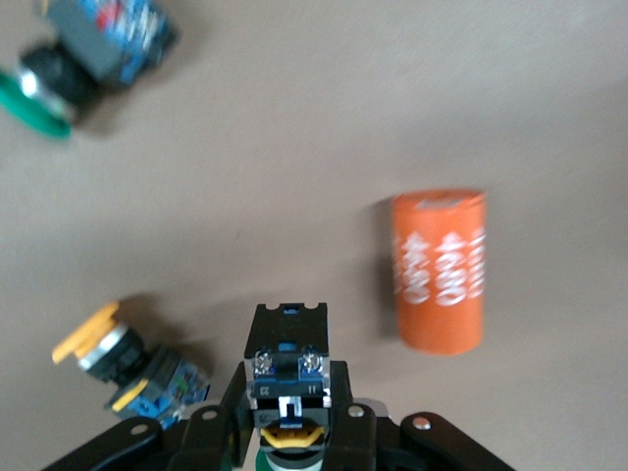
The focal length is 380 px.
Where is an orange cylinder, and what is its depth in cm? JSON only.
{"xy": [439, 235], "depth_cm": 18.0}
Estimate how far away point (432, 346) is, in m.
0.196
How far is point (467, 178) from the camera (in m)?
0.216
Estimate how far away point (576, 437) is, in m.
0.265
